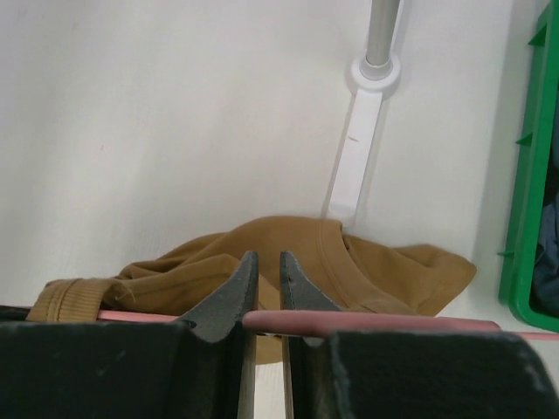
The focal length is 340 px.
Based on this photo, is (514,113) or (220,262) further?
(514,113)

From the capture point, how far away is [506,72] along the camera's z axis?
38.9cm

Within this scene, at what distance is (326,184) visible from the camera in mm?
386

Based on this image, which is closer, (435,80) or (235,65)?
(435,80)

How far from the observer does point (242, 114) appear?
418mm

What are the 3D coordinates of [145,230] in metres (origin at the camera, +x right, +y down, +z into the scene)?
(-0.158, 0.022, 0.401)

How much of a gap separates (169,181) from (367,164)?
0.233m

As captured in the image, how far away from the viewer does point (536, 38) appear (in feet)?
1.247

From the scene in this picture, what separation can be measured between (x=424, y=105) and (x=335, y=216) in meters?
0.170

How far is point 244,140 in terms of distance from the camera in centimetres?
41.0

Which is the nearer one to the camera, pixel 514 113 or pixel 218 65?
pixel 514 113

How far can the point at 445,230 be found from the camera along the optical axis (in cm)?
36.1

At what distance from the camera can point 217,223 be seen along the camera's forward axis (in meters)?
0.392

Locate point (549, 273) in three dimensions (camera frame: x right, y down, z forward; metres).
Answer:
(0.249, 0.056, 0.311)

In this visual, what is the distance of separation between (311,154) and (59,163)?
12.66 inches

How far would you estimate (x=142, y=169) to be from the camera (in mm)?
419

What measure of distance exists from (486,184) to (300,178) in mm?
201

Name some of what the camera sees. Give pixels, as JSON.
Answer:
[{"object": "hanger wire", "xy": [394, 325]}]
